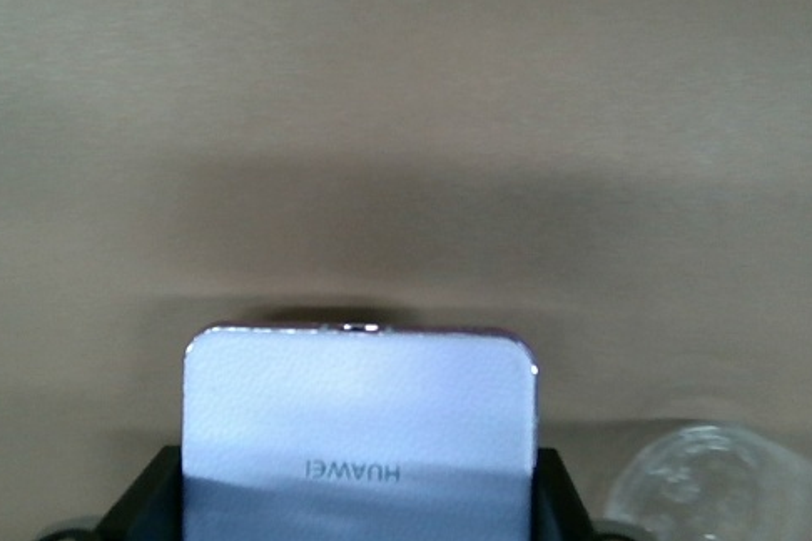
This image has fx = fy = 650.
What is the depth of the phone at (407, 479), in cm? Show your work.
Physical span ~ 7.3 cm
Opposite edges: (184, 478), (529, 481)
Span in the image = sqrt((529 - 184)**2 + (481 - 478)**2) = 345 px
Depth = focal length * physical span / span in the image = 650 * 7.3 / 345 = 13.8 cm
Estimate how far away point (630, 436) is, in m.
0.192
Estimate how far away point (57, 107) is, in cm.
15.2
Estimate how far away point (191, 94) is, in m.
0.157
